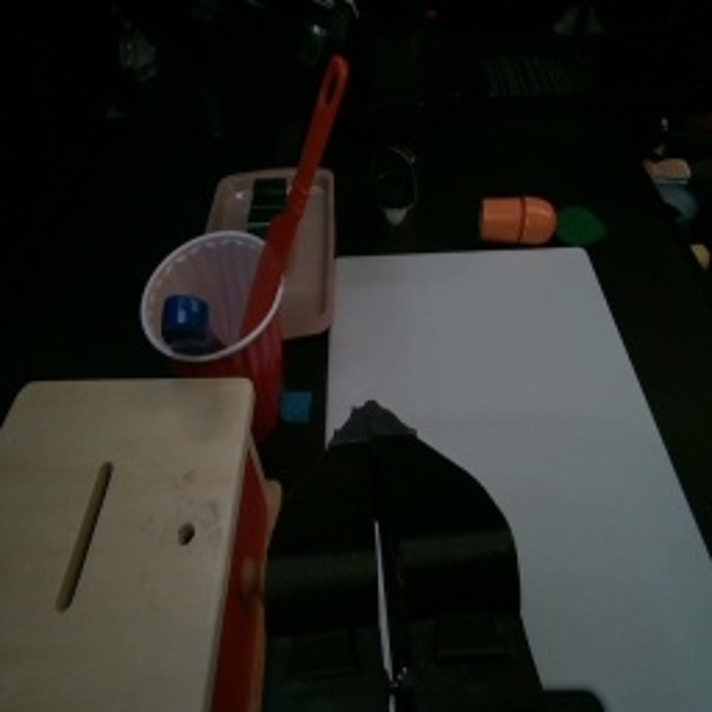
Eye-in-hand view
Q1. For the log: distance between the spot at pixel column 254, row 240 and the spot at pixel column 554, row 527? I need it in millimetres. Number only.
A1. 264

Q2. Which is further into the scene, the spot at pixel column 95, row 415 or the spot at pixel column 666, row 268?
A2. spot at pixel column 666, row 268

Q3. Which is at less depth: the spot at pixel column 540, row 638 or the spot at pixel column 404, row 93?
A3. spot at pixel column 540, row 638

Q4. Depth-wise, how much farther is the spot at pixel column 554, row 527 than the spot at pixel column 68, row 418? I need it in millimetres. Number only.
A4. 54

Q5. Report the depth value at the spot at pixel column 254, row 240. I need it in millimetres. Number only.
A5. 319

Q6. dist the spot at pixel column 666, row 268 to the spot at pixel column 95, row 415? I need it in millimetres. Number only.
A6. 501

